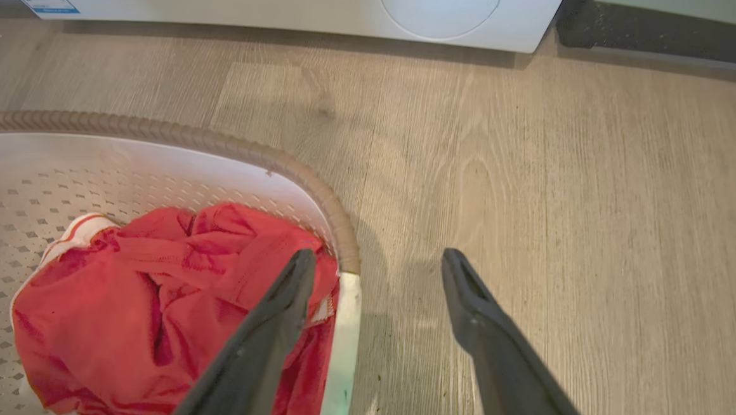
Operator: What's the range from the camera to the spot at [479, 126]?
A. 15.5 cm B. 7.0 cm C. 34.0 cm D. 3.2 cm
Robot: C.
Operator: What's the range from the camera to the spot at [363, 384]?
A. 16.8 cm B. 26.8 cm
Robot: B.
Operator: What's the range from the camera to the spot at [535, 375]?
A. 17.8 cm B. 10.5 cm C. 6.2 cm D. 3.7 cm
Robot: C.
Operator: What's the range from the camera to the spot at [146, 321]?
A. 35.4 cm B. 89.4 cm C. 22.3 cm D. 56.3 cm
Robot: C.
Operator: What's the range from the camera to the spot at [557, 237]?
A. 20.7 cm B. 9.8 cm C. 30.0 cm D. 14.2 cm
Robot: C.
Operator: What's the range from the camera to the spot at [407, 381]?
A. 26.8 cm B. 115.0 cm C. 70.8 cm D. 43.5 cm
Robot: A.
